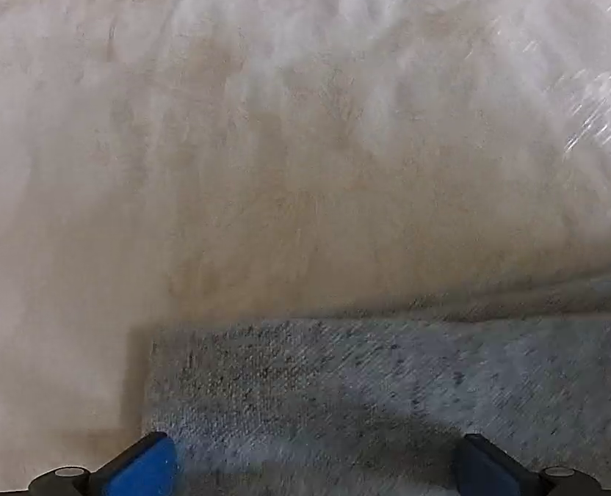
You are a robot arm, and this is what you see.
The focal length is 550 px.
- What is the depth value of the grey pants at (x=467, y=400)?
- 0.142 meters
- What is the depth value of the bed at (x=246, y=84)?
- 0.219 meters
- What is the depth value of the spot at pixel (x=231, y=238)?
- 0.179 meters
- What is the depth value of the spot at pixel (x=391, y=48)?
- 0.230 meters
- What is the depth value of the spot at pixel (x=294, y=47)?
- 0.232 meters
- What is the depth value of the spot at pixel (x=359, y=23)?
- 0.242 meters
